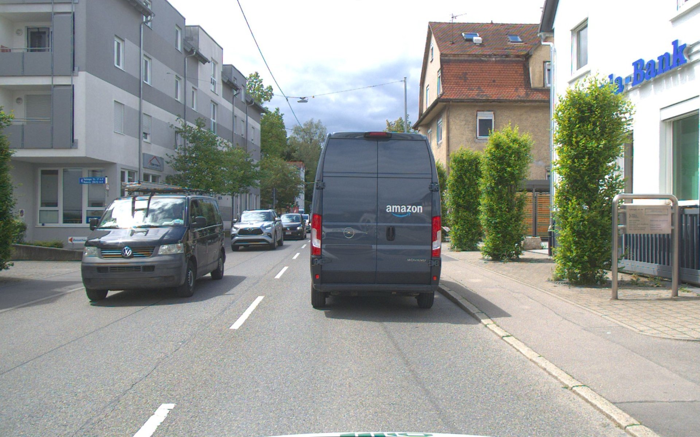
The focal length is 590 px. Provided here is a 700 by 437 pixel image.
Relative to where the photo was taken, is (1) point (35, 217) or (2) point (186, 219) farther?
(1) point (35, 217)

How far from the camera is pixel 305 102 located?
103ft

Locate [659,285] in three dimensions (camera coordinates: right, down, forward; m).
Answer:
(5.67, 1.25, 10.99)

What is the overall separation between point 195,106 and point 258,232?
1604 cm

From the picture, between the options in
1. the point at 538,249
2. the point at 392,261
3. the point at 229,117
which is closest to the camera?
the point at 392,261

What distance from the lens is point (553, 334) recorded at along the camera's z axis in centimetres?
741

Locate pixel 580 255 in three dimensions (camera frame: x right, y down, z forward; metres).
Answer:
(4.26, 0.73, 11.16)

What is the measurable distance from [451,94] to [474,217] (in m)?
15.8

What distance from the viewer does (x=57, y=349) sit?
22.4 ft

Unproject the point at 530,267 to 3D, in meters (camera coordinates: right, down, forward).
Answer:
(4.46, 1.28, 15.04)

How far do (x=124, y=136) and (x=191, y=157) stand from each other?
5.36 meters

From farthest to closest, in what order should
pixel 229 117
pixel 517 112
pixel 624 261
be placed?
pixel 229 117 → pixel 517 112 → pixel 624 261

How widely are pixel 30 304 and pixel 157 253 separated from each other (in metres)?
2.44

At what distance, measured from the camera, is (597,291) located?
34.7 ft

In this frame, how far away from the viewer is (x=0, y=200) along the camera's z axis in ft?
42.9

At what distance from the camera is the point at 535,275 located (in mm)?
13300

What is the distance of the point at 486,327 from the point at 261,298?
14.0 ft

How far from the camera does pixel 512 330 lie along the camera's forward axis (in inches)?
307

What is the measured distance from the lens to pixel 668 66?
12.0m

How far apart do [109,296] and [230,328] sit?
4350mm

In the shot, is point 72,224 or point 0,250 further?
point 72,224

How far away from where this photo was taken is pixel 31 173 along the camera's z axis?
27.0m

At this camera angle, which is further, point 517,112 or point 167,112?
point 517,112
